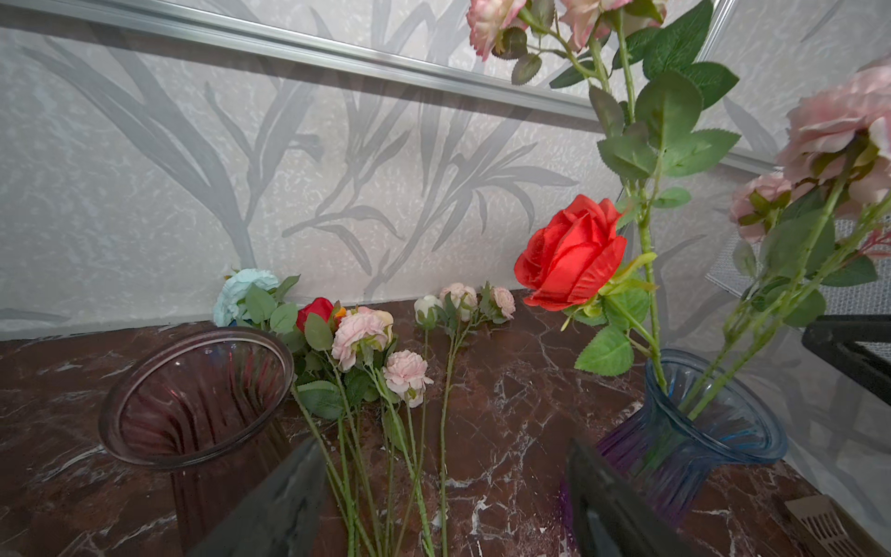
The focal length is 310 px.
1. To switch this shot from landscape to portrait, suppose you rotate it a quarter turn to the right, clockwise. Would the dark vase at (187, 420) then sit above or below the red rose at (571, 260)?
above
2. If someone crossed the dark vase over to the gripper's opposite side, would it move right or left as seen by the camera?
right
